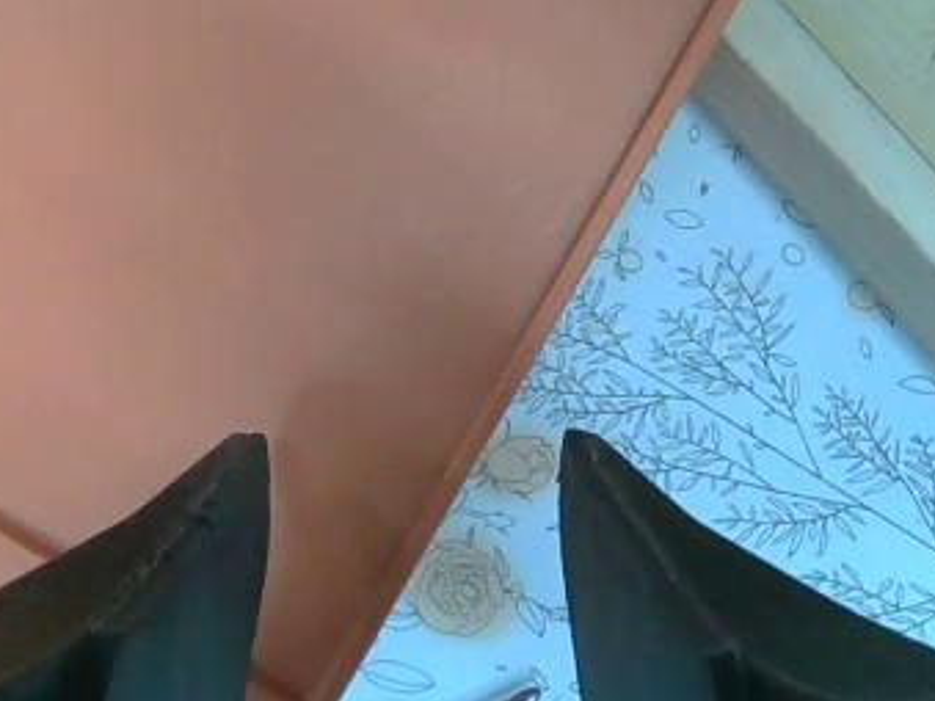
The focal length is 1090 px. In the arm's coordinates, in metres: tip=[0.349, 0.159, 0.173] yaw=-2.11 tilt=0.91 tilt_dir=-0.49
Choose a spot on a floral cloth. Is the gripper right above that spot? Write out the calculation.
Floral cloth: pixel (757, 376)
Spot straight below the gripper: (419, 448)
Error right in the image ~ 0.085 m
Error up in the image ~ 0.009 m
Image right, in the arm's axes = (cos(yaw), sin(yaw)) = (cos(-2.11), sin(-2.11)) = (-0.513, -0.858)
Image up, in the arm's axes = (-sin(yaw), cos(yaw)) = (0.858, -0.513)
Move = error right * image right + error up * image up = 0.085 * (-0.513, -0.858) + 0.009 * (0.858, -0.513) = (-0.036, -0.078) m
New position = tip + move = (0.349, 0.159) + (-0.036, -0.078) = (0.313, 0.081) m
Distance to move = sqrt((-0.036)**2 + (-0.078)**2) = 0.086 m
Lined up (within 0.02 m)? 0.086 >= 0.02, so no
